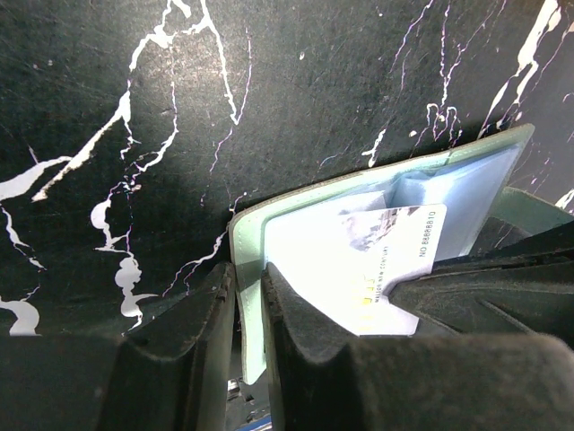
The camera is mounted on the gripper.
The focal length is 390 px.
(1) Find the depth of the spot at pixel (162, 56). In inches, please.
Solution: 3.6
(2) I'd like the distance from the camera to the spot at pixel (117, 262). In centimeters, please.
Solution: 11.9
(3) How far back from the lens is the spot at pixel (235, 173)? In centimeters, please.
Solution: 12.4
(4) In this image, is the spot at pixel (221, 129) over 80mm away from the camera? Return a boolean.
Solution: True
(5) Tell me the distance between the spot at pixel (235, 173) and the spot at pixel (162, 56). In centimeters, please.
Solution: 4.3
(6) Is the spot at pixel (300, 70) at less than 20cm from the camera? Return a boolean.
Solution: True
